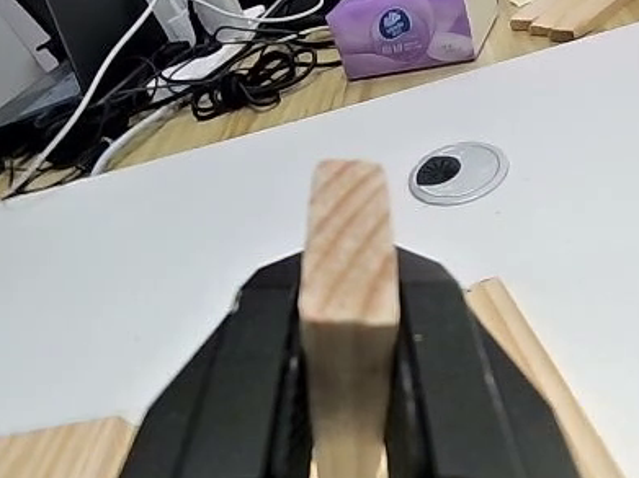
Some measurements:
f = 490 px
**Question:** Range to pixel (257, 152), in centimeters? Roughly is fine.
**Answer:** The range from the camera to pixel (257, 152) is 40 cm.

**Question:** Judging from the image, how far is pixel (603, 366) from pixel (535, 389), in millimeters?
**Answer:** The distance of pixel (603, 366) from pixel (535, 389) is about 143 mm.

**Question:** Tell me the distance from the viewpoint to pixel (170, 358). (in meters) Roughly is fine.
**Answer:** From the lens, pixel (170, 358) is about 0.26 m away.

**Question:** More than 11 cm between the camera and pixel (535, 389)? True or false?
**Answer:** false

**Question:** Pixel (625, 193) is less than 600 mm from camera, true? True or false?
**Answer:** true

